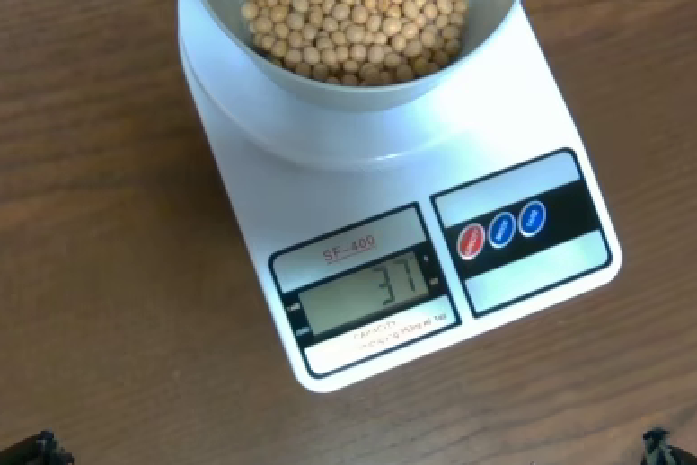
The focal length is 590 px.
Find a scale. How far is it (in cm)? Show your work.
Location: (423, 218)
Edges: (228, 191), (550, 74)
Size in the image = √((550 − 228)² + (191 − 74)²) = 343 px
Physical size ≈ 15.3 cm
Distance = focal length × physical size / size in the image = 590 × 15.3 / 343 = 26.3 cm
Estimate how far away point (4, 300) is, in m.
0.253
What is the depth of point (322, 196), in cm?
24.8
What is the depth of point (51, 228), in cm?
25.8
